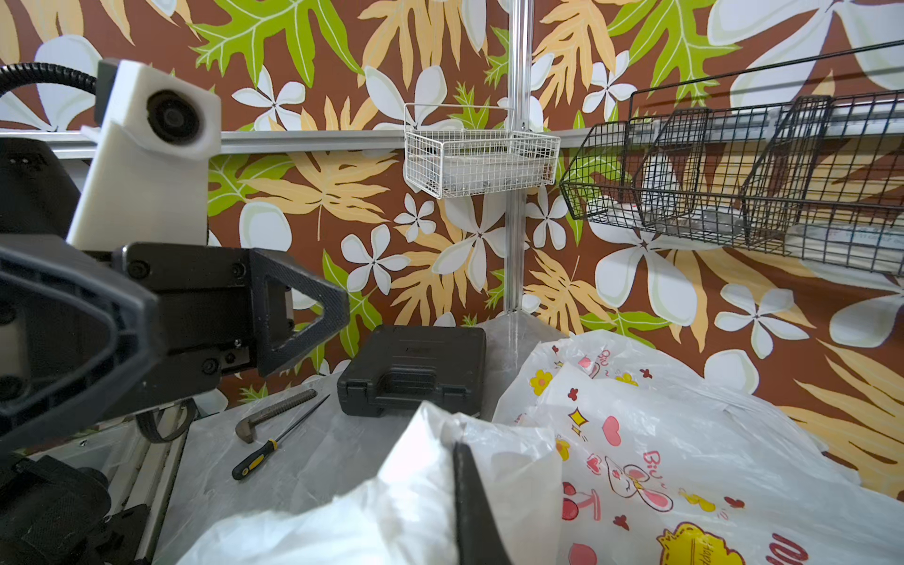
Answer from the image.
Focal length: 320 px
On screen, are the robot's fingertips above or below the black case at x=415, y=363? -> below
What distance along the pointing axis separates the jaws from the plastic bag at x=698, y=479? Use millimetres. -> 132
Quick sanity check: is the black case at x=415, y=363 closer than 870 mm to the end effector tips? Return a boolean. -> true
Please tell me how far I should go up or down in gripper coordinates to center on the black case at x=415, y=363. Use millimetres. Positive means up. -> -264
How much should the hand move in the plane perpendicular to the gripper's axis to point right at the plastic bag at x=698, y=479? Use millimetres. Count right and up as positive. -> [+237, -206]
